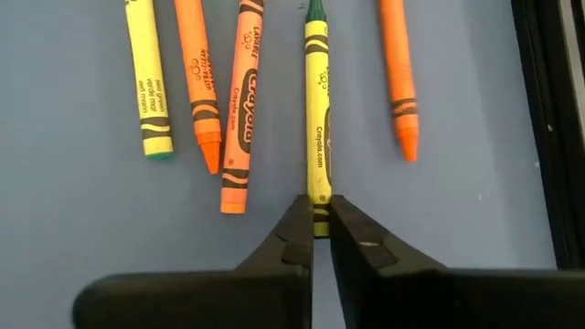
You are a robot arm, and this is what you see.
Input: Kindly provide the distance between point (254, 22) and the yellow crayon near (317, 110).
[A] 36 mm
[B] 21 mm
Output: A
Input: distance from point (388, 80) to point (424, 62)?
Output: 18 mm.
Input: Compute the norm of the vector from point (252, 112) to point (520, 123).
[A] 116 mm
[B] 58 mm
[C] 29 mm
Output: A
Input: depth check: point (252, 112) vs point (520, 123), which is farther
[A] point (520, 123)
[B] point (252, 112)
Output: A
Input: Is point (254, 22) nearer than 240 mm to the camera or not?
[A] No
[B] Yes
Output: B
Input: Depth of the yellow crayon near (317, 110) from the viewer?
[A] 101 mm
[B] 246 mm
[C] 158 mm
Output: A
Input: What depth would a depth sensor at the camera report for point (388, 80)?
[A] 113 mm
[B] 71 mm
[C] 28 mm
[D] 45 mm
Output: A
